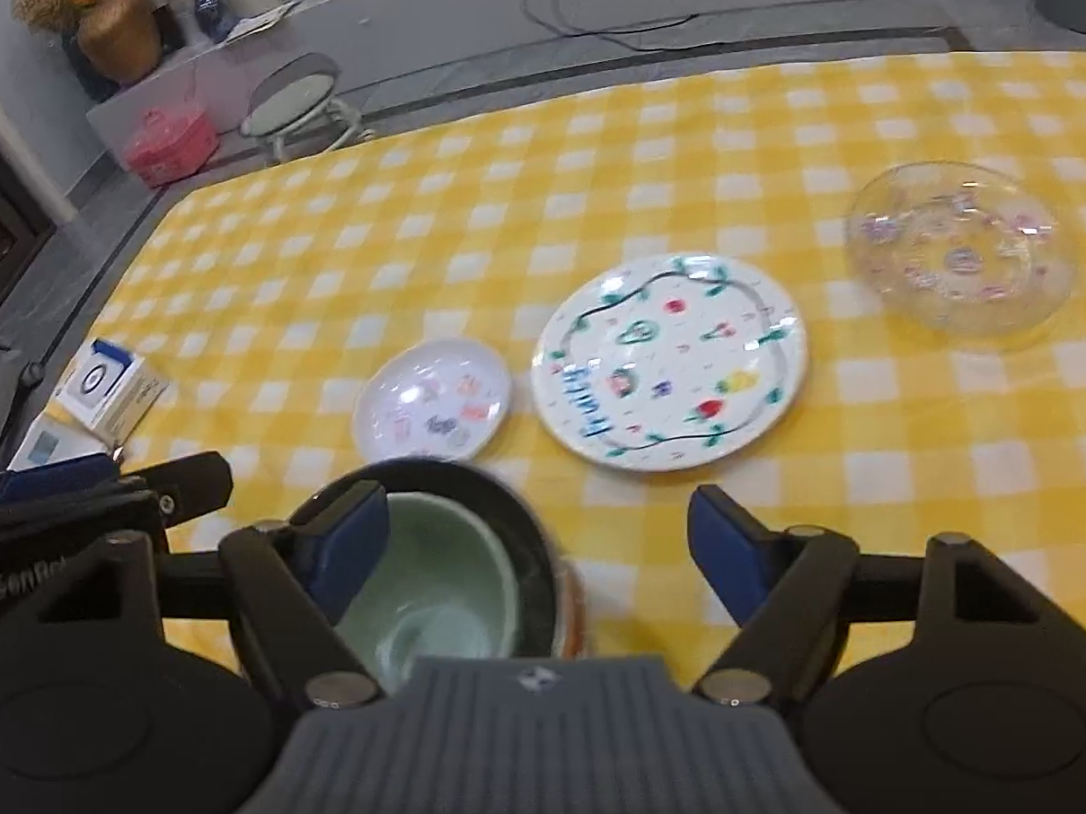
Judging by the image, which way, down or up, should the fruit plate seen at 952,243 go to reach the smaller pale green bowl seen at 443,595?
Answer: down
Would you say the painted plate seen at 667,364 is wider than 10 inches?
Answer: no
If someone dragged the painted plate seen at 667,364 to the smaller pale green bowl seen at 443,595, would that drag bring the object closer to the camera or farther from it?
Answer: closer
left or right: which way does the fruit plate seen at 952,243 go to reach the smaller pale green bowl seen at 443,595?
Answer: left
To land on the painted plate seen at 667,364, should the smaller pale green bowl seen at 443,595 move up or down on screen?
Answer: up
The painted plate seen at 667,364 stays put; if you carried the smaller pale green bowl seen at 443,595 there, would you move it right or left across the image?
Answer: right
